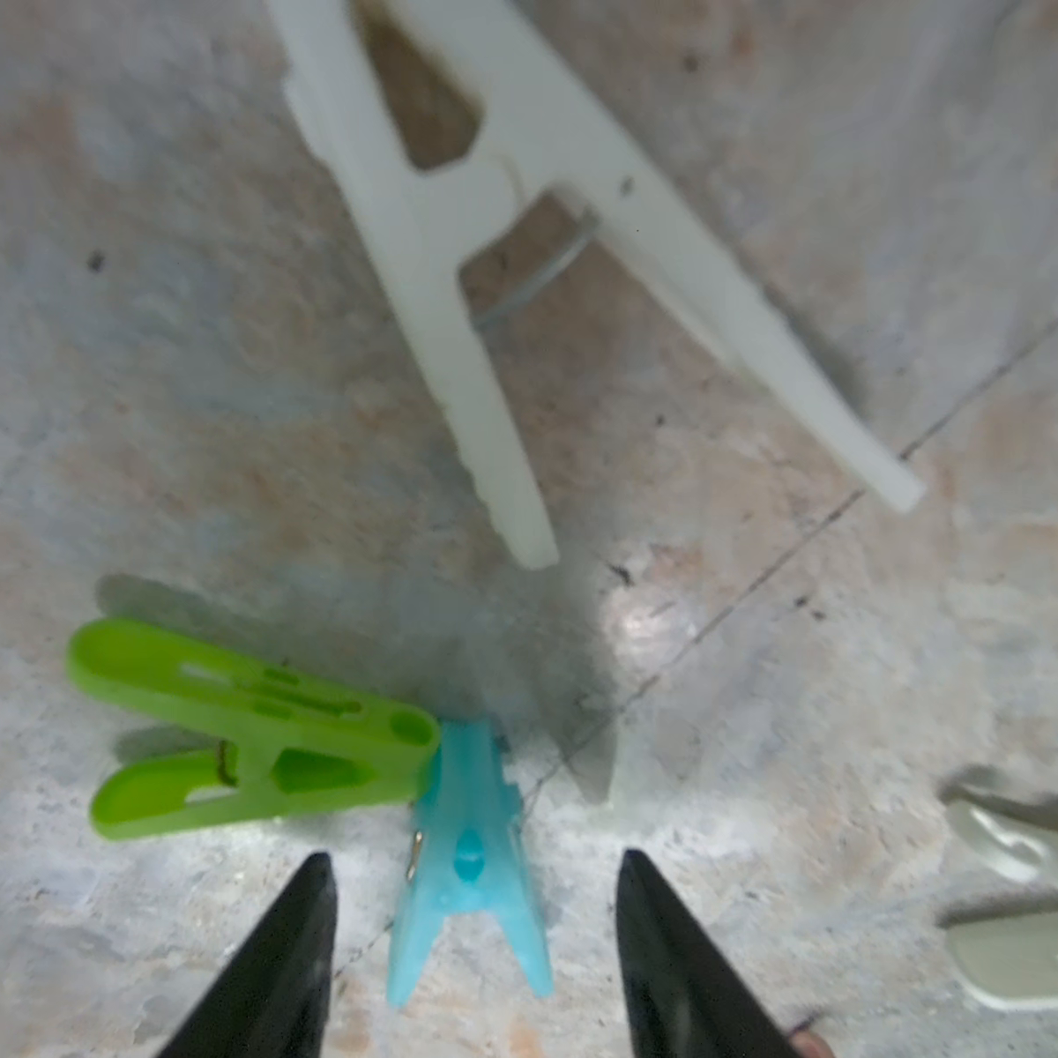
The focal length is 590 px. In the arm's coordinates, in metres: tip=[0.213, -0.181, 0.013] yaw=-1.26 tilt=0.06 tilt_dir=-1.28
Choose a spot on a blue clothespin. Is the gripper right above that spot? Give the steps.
Blue clothespin: pixel (465, 865)
Going straight down, the gripper lands at: (475, 876)
Error right in the image ≈ -0.002 m
Error up in the image ≈ 0.010 m
Image right, in the arm's axes = (cos(yaw), sin(yaw)) = (cos(-1.26), sin(-1.26)) = (0.306, -0.952)
Image up, in the arm's axes = (-sin(yaw), cos(yaw)) = (0.952, 0.306)
Move = error right × image right + error up × image up = -0.002 × (0.306, -0.952) + 0.010 × (0.952, 0.306) = (0.009, 0.005) m
New position = tip + move = (0.213, -0.181) + (0.009, 0.005) = (0.222, -0.176) m
Length of the move = √(0.009² + 0.005²) = 0.010 m
Lined up (within 0.02 m)? 0.010 < 0.02, so yes
